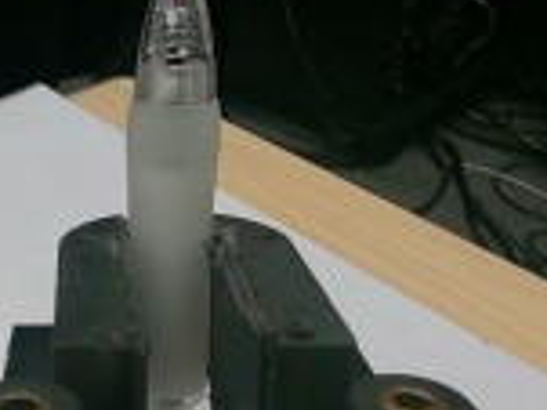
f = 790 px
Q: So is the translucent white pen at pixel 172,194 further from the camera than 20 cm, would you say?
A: Nope
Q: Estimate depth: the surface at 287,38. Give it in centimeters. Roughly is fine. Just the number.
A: 165
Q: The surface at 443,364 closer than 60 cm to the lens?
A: Yep
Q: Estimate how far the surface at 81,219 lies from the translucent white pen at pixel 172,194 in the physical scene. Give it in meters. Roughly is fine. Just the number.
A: 0.41
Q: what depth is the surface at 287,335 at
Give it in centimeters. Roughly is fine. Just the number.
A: 8
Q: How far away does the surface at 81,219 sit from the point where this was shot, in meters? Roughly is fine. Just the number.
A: 0.49
